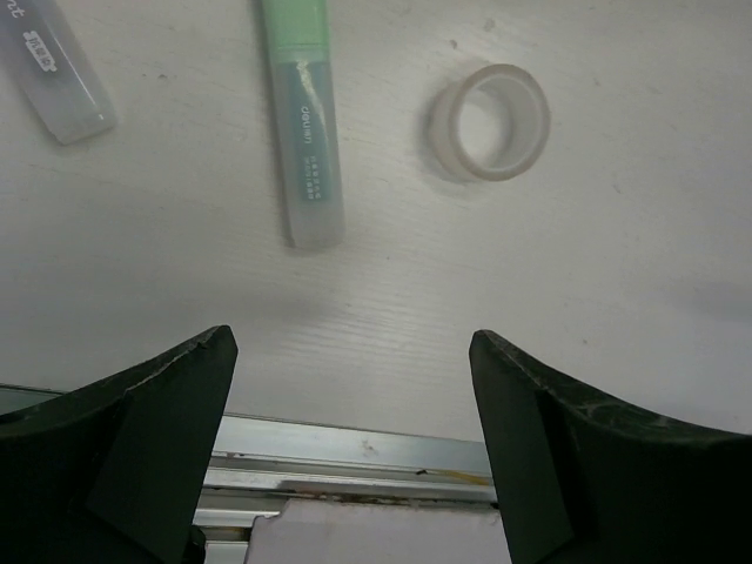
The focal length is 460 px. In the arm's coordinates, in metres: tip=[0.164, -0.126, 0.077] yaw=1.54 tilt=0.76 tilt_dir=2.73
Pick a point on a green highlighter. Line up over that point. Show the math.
Green highlighter: pixel (296, 22)
Going straight down, the gripper lands at: (308, 296)
Offset right in the picture ~ -0.006 m
Offset up in the picture ~ 0.110 m
Picture right, in the arm's axes = (cos(yaw), sin(yaw)) = (cos(1.54), sin(1.54)) = (0.031, 1.000)
Picture up, in the arm's axes = (-sin(yaw), cos(yaw)) = (-1.000, 0.031)
Move = offset right * picture right + offset up * picture up = -0.006 * (0.031, 1.000) + 0.110 * (-1.000, 0.031) = (-0.110, -0.003) m
Target = tip + move = (0.164, -0.126) + (-0.110, -0.003) = (0.054, -0.129) m
Length of the move = sqrt((-0.110)**2 + (-0.003)**2) = 0.110 m
Already lined up (within 0.02 m)? 0.110 >= 0.02, so no
